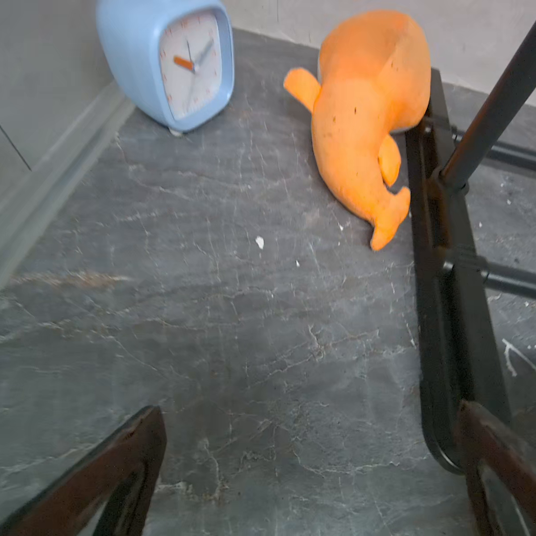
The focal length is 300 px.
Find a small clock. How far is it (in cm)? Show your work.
Pixel: (165, 39)
Edges: (109, 66), (233, 66)
Span in the image = 233 - 109 = 124 px
True span ≈ 10.2 cm
Depth = focal length * true span / span in the image = 300 * 10.2 / 124 = 24.7 cm
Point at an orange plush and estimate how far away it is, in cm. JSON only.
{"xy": [370, 97], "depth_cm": 25.1}
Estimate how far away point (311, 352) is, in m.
0.193
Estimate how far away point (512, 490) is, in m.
0.068
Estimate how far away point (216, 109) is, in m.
0.287
